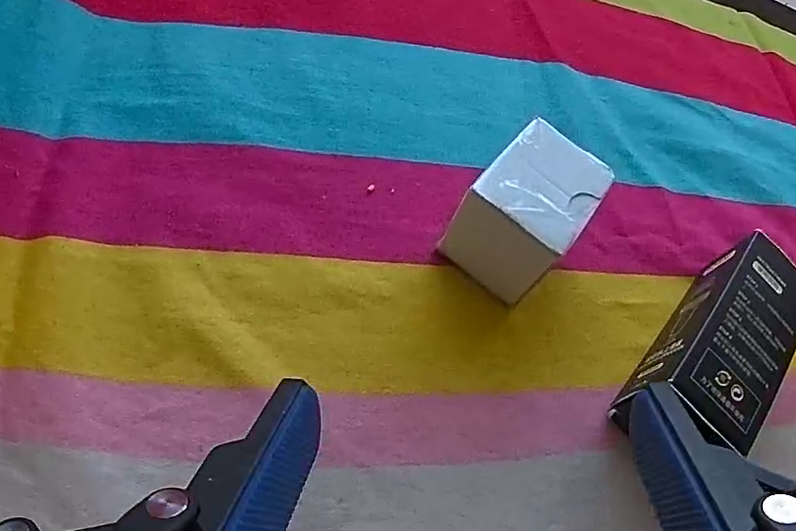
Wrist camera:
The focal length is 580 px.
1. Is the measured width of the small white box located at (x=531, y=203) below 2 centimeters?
Nope
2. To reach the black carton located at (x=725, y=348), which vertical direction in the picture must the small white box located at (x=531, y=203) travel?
Down
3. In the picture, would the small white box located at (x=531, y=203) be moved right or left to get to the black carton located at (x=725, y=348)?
Right
